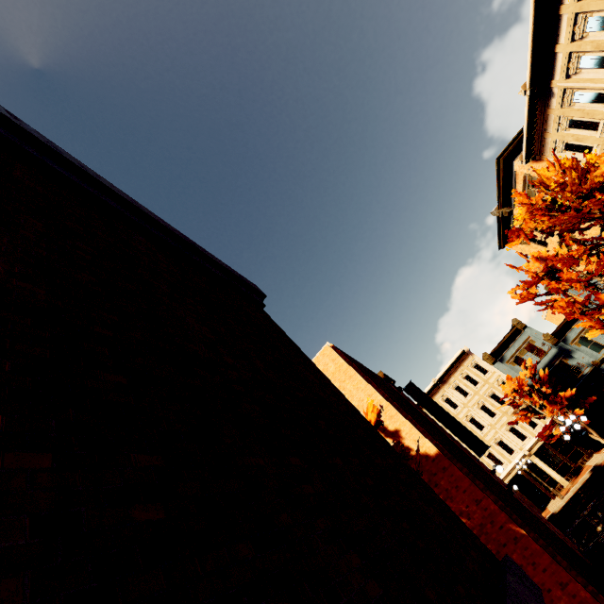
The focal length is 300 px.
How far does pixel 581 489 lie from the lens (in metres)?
22.5

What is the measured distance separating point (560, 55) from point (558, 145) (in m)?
5.37

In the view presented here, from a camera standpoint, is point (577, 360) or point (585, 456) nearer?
point (585, 456)

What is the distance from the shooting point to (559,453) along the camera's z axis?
27.5 meters

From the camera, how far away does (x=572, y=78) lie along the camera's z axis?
49.0 ft

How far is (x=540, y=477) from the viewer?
27547mm

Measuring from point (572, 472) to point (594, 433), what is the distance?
421 centimetres

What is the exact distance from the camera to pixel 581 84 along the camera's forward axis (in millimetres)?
14727

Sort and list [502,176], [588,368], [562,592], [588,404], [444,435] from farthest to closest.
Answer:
[588,368] > [588,404] > [502,176] > [444,435] > [562,592]

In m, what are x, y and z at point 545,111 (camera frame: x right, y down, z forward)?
(13.67, -10.66, 16.92)

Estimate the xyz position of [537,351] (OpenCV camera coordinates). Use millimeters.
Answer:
(23366, 4917, 29969)

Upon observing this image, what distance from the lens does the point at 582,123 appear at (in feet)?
53.5

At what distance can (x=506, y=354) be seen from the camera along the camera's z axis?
106 ft

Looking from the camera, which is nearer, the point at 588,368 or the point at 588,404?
the point at 588,404

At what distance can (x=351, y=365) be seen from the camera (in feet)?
44.2

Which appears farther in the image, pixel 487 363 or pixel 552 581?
pixel 487 363

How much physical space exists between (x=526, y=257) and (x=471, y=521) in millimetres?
18776

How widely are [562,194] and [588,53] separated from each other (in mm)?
6511

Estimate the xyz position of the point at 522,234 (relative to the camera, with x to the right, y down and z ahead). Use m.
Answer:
(9.77, -2.99, 13.38)

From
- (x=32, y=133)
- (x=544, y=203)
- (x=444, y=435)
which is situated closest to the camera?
(x=32, y=133)

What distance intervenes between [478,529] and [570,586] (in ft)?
6.87

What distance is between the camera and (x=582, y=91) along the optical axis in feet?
49.4

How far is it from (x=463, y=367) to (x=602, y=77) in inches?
1072
